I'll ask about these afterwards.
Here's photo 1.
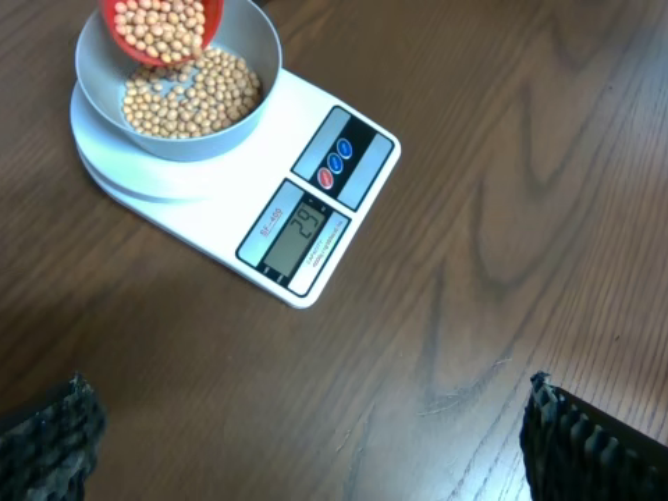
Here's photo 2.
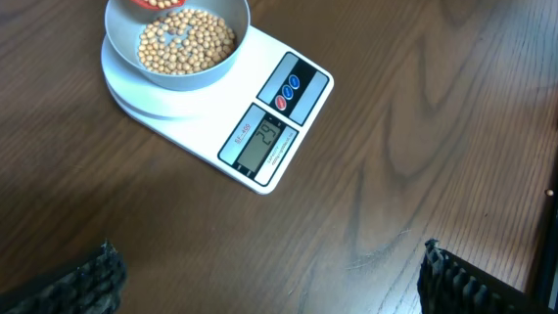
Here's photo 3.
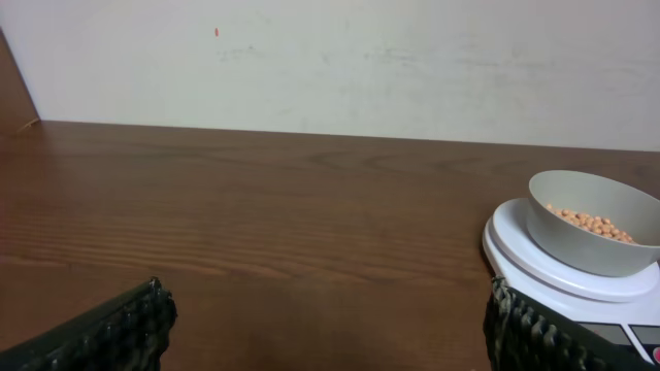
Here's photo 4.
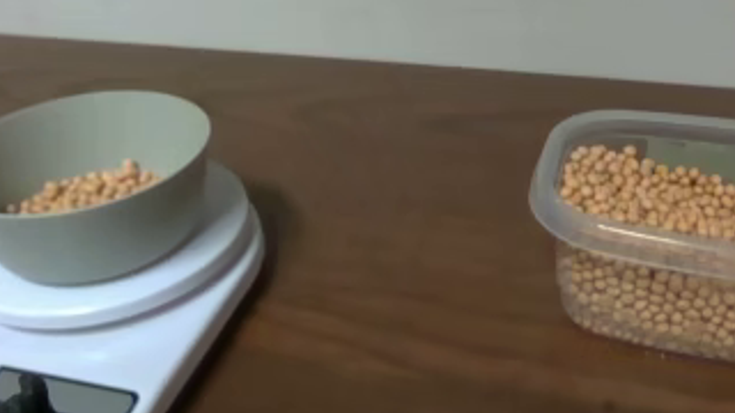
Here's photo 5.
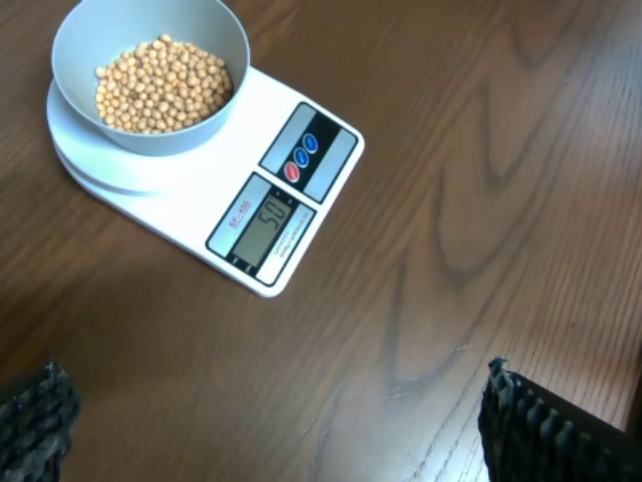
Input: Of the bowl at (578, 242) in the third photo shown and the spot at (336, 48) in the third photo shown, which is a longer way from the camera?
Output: Of the bowl at (578, 242) in the third photo shown and the spot at (336, 48) in the third photo shown, the more remote from the camera is the spot at (336, 48) in the third photo shown.
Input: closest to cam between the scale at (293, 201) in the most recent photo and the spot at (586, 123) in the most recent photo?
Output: Between the scale at (293, 201) in the most recent photo and the spot at (586, 123) in the most recent photo, the one that comes first in depth is the scale at (293, 201) in the most recent photo.
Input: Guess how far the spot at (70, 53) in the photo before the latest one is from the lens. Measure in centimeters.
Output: Along the camera's viewing axis, the spot at (70, 53) in the photo before the latest one is 69.8 cm out.
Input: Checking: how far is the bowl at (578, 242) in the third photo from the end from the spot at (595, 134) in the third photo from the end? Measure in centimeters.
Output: Between the bowl at (578, 242) in the third photo from the end and the spot at (595, 134) in the third photo from the end, the distance is 47.5 cm.
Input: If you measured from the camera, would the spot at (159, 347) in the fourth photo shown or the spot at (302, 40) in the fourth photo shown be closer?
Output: In the depth comparison of the spot at (159, 347) in the fourth photo shown and the spot at (302, 40) in the fourth photo shown, the closer one is the spot at (159, 347) in the fourth photo shown.
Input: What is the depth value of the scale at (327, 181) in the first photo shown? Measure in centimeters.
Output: The scale at (327, 181) in the first photo shown appears at a camera distance of 32.6 cm.
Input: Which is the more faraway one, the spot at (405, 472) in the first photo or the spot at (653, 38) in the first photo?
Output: Comparing the spot at (653, 38) in the first photo and the spot at (405, 472) in the first photo, the more distant object is the spot at (653, 38) in the first photo.
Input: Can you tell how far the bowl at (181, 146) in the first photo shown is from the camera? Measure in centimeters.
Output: The scene depth at the bowl at (181, 146) in the first photo shown is 26.5 cm.
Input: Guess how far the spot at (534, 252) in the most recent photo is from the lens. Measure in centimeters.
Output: The distance between the camera and the spot at (534, 252) in the most recent photo comes out to 36.6 cm.
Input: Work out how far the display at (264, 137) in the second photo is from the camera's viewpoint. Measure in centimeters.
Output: The distance between the camera and the display at (264, 137) in the second photo comes out to 31.2 cm.
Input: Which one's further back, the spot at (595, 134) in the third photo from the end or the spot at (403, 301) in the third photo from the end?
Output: Of the pair the spot at (595, 134) in the third photo from the end and the spot at (403, 301) in the third photo from the end, the one farther out is the spot at (595, 134) in the third photo from the end.
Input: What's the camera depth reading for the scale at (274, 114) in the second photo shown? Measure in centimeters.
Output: The range from the camera to the scale at (274, 114) in the second photo shown is 32.0 cm.
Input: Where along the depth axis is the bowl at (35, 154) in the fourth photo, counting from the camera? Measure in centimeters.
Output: From the lens, the bowl at (35, 154) in the fourth photo is about 39.5 cm away.
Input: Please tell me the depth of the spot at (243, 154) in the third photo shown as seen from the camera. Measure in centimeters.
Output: The spot at (243, 154) in the third photo shown appears at a camera distance of 49.5 cm.
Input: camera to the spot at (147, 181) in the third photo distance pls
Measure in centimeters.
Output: The spot at (147, 181) in the third photo is at a depth of 42.2 cm.
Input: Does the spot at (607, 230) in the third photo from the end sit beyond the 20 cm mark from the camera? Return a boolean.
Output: True
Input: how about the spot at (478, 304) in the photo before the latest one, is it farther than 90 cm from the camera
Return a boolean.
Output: False
